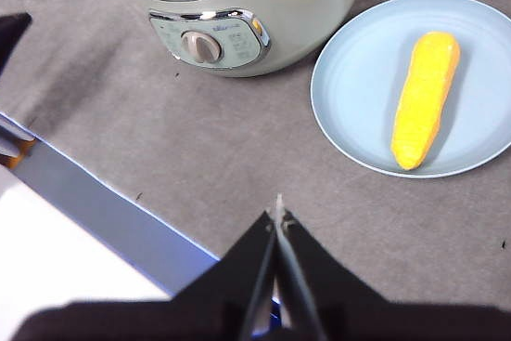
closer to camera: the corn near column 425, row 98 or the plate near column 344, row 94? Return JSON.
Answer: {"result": "corn"}
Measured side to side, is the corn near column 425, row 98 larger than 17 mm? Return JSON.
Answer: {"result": true}
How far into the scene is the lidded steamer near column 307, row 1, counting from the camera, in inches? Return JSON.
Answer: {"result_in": 15.1}
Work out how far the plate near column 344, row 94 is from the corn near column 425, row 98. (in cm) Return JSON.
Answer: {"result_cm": 8.7}
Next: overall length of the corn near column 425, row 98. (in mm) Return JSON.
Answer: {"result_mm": 132}
